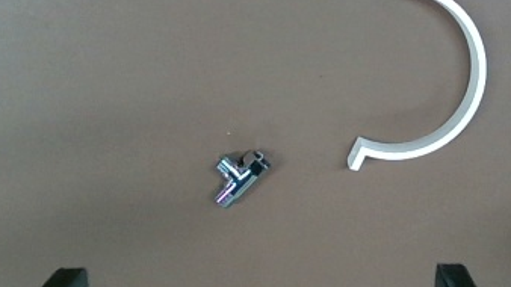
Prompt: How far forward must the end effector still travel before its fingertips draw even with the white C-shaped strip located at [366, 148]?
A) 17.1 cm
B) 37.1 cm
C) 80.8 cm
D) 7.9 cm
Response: B)

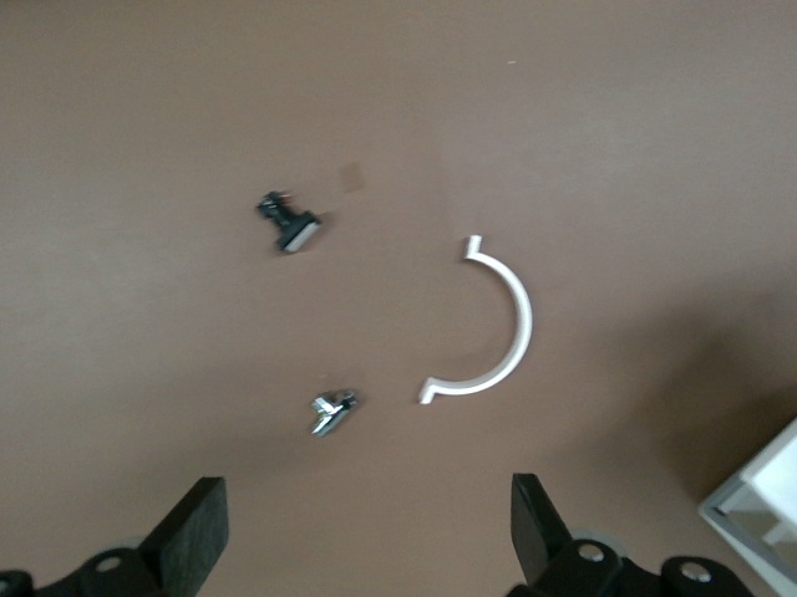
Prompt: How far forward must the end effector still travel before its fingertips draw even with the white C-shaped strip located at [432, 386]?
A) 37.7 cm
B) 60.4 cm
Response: A)

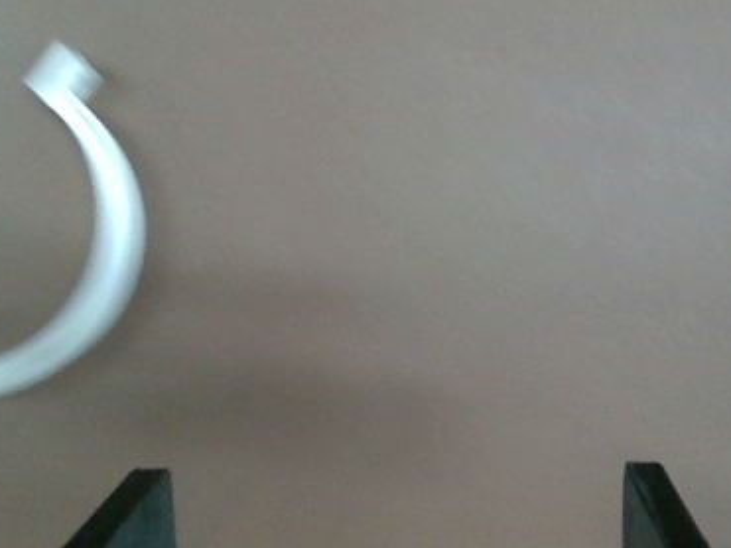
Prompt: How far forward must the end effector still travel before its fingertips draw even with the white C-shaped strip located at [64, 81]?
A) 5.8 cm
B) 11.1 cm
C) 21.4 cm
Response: C)

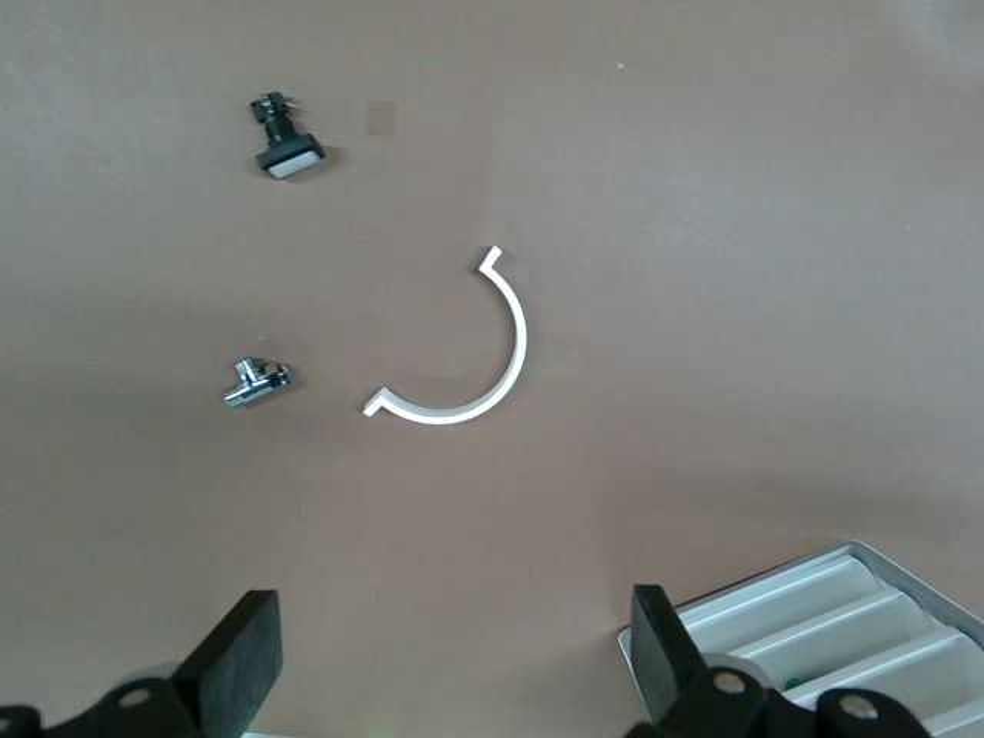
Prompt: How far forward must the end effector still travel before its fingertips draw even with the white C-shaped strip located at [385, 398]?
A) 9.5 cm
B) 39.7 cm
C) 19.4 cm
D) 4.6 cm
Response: B)

